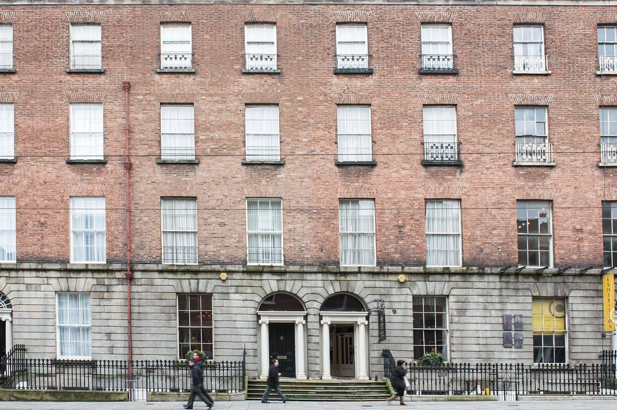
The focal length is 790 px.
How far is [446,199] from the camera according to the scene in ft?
96.8

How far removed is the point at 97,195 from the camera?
29031 mm

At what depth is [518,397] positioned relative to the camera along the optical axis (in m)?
27.0

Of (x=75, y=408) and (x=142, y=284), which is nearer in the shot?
(x=75, y=408)

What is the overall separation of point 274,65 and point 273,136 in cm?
271

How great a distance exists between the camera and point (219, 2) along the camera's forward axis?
2984 centimetres

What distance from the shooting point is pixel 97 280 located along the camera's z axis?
28594 mm

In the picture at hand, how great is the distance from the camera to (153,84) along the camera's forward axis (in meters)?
29.4

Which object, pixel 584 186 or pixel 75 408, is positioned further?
pixel 584 186

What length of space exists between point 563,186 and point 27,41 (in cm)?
2067

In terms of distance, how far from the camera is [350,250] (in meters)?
29.2

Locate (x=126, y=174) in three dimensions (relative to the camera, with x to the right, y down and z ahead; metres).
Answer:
(-6.65, -1.12, 29.00)

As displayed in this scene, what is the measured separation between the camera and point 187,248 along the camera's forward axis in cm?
2912

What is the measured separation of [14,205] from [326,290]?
11.8 meters

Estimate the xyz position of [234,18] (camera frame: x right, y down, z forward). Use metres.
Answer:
(-2.77, -7.02, 29.80)

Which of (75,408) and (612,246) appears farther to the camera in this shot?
(612,246)

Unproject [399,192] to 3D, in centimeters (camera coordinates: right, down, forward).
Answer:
(337, -45, 2928)

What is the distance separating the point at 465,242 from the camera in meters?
29.3

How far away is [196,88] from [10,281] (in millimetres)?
9719

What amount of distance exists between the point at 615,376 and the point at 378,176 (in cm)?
1108

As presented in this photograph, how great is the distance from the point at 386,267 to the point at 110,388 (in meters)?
10.6
